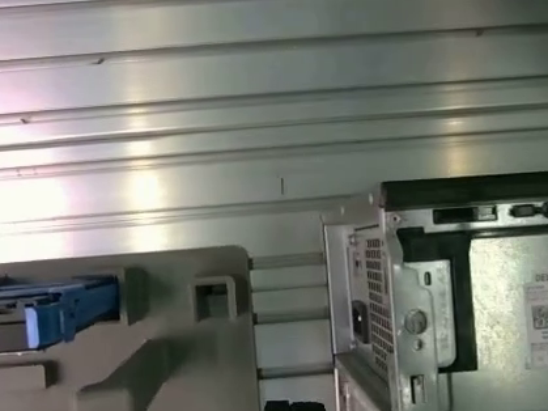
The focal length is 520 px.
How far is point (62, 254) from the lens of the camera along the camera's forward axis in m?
0.366

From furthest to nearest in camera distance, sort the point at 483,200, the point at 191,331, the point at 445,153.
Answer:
the point at 445,153, the point at 191,331, the point at 483,200

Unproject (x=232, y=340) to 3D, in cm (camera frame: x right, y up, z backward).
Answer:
(-3.0, -9.6, -36.2)

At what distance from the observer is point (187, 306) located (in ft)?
1.185

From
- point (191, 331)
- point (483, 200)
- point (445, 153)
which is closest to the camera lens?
point (483, 200)

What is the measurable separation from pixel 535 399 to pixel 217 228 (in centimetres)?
22.6

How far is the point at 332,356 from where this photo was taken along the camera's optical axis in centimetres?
36.6

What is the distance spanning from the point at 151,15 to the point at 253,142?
0.120m

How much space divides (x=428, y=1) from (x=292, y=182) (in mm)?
170

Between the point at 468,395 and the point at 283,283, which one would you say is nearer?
the point at 468,395

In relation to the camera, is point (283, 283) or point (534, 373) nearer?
point (534, 373)

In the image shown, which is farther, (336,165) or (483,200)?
(336,165)

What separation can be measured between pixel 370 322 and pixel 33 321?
0.182 metres

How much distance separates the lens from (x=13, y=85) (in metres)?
0.375

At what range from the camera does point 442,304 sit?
0.208 meters

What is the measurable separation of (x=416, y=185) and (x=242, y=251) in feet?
0.597

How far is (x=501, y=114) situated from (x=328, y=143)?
0.430 feet

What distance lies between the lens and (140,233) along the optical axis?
37.0cm

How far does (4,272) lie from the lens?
35.8 cm

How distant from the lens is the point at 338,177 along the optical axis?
380 mm

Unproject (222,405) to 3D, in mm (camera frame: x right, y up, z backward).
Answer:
(-36, -140, -357)

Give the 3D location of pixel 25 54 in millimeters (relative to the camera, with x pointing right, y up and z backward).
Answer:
(-182, 111, -377)

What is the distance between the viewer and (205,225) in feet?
1.223
